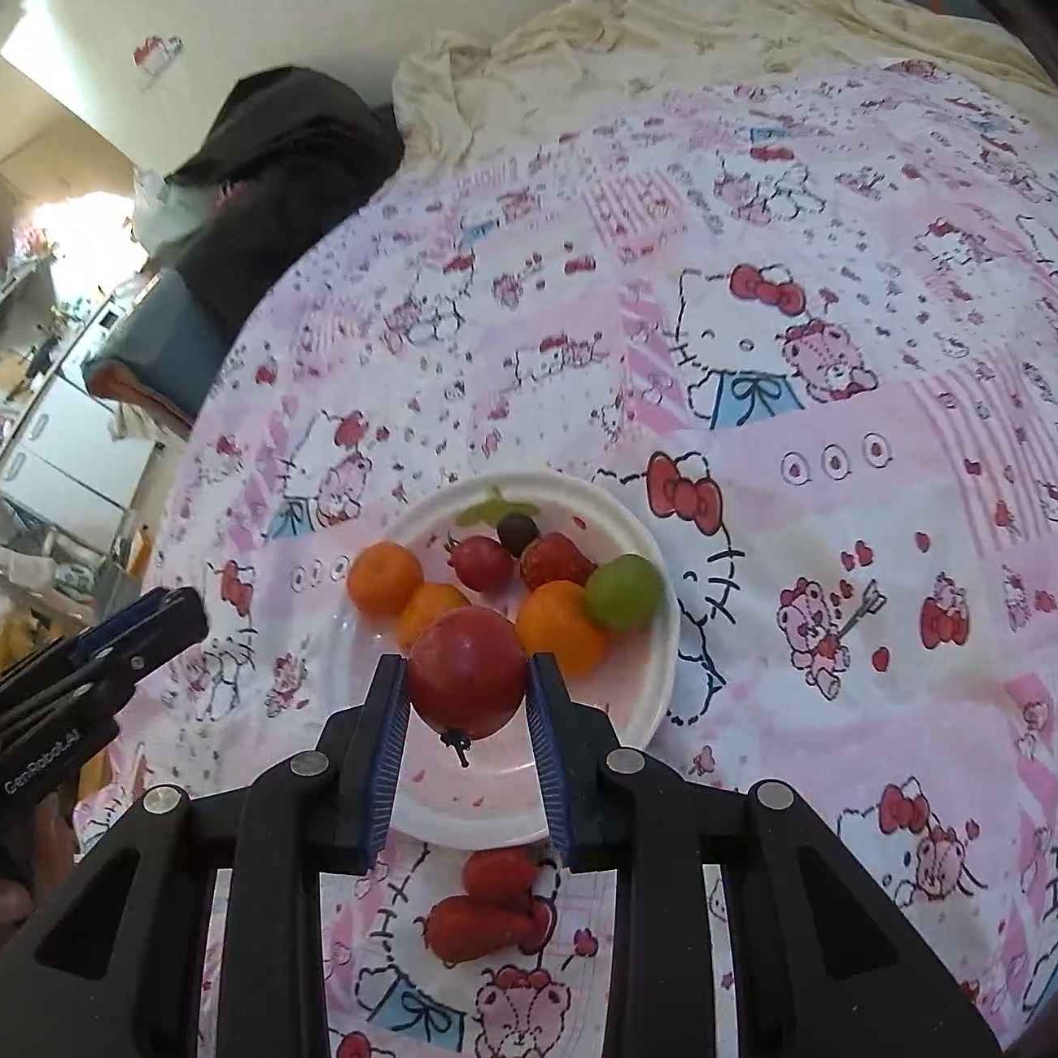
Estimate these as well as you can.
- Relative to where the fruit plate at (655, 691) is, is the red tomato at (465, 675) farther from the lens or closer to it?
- Closer.
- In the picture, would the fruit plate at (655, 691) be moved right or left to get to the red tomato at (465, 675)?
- Left.
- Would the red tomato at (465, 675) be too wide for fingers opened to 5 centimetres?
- No.
